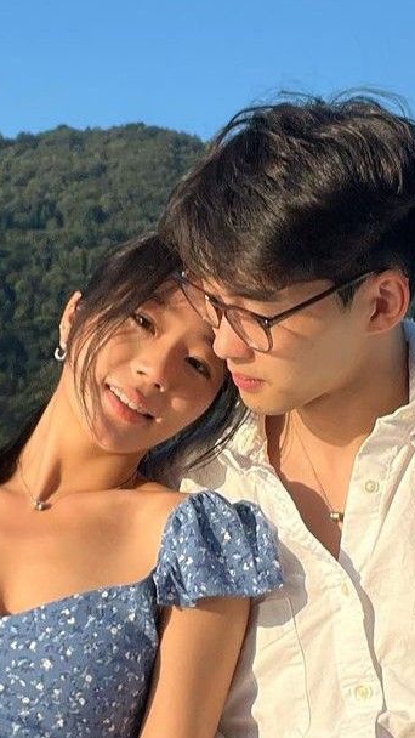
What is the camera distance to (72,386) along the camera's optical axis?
2.13 metres

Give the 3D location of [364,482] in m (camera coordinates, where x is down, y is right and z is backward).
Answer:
(0.15, 0.21, -1.89)

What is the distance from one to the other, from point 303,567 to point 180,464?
366 mm

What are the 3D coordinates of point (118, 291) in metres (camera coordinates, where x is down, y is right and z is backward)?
(-0.11, -0.13, -2.05)

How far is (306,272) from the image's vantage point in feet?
5.89

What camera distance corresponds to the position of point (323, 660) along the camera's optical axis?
71.3 inches

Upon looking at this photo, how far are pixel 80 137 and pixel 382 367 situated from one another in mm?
23594

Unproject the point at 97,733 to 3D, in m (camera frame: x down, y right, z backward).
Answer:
(0.48, -0.15, -1.81)

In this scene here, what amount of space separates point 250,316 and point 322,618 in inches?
16.1

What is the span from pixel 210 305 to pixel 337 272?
0.19m

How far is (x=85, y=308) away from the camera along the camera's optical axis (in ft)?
6.86

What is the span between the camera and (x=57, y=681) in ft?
5.94

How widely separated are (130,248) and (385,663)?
0.72 meters

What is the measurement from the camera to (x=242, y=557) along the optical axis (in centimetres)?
184

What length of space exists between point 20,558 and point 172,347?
38 centimetres

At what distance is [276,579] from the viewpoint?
184 centimetres

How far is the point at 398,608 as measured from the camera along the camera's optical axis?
179 centimetres

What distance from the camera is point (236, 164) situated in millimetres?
1843
